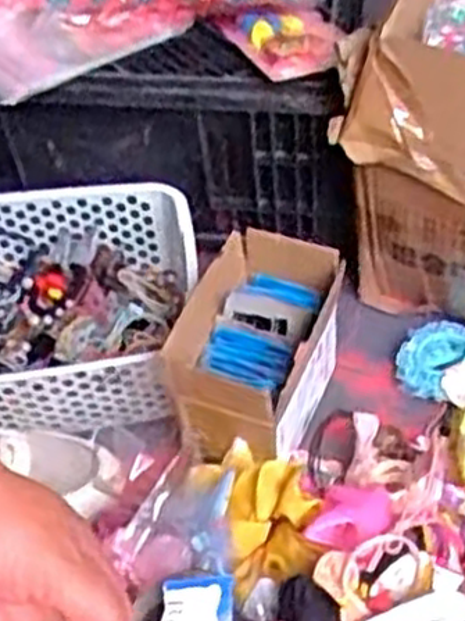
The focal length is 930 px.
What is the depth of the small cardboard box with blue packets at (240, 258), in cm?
69.7
